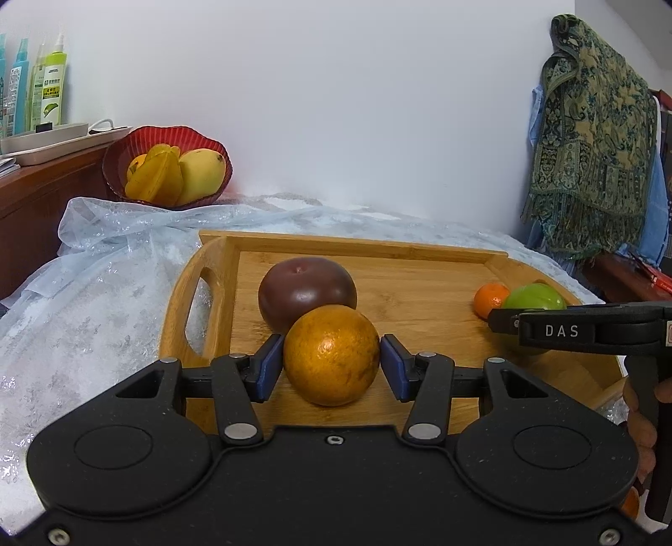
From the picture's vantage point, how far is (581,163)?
1.765 ft

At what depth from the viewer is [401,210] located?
27.49 inches

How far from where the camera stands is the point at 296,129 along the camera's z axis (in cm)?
58.4

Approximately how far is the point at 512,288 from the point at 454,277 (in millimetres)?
80

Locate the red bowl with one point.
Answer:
(168, 137)

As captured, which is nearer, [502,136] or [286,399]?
[286,399]

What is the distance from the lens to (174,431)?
55 millimetres

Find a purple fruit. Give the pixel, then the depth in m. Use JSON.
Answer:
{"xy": [307, 292], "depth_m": 0.188}

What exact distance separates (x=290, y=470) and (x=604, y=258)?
85.5 centimetres

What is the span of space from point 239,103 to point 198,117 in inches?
3.42

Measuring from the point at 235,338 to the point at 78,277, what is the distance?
0.611 ft

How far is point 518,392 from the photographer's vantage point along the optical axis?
0.079m

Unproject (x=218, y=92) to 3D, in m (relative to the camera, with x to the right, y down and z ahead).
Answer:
(-0.229, -0.339, 0.520)

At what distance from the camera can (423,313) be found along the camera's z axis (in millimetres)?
262

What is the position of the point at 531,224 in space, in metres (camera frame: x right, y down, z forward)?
(0.534, -0.108, 0.724)

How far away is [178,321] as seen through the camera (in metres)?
0.160

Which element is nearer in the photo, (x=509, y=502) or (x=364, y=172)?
(x=509, y=502)

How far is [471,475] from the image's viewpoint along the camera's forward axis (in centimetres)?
4.4

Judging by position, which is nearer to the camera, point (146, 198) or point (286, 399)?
point (286, 399)
